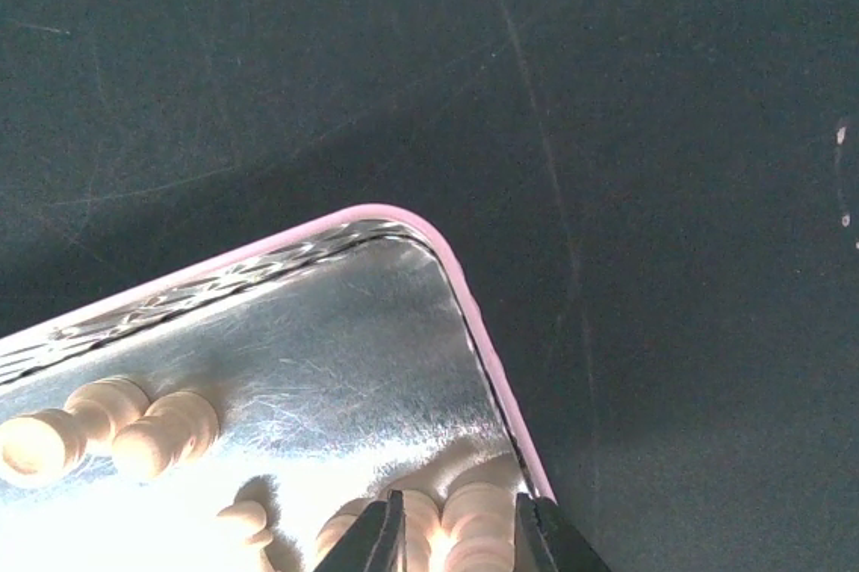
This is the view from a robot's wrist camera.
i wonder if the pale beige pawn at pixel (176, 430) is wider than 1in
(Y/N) N
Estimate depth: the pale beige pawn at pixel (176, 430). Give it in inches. approx. 4.8in
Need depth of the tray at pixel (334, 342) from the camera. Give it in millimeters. approx. 137mm
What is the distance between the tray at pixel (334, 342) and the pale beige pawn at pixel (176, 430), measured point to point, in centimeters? approx. 3.8cm
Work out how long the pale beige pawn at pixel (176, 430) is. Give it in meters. approx. 0.024m
